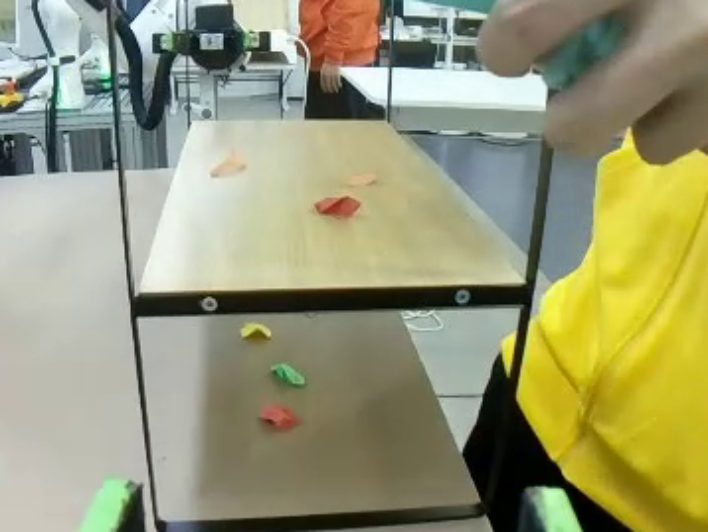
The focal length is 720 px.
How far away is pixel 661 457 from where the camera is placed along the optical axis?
1.546 feet

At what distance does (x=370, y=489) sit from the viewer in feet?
1.38

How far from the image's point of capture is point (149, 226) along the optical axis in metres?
0.90

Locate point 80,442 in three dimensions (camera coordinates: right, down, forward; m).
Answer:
(-0.195, 0.126, 0.481)

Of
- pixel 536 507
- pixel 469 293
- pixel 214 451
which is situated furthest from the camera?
pixel 214 451

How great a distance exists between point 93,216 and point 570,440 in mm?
706

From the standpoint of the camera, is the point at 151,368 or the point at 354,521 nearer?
the point at 354,521

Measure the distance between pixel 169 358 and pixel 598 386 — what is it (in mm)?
344

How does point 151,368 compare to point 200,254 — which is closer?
point 200,254

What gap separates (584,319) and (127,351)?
38.3 centimetres

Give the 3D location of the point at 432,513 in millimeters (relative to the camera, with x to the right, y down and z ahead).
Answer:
(46, 140, 394)

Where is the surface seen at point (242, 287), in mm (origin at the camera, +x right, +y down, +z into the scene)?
(-53, 10, 342)

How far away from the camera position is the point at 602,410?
1.688 ft

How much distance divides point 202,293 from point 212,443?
0.17m

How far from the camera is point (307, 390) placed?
52.9 centimetres

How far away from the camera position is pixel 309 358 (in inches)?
22.41

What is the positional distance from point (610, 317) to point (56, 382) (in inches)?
17.49

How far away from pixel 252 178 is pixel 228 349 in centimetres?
16.6

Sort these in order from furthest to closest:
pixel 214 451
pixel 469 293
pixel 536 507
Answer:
pixel 214 451 → pixel 469 293 → pixel 536 507

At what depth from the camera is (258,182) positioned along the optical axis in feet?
1.62

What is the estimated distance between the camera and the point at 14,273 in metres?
0.79

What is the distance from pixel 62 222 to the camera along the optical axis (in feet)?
3.15
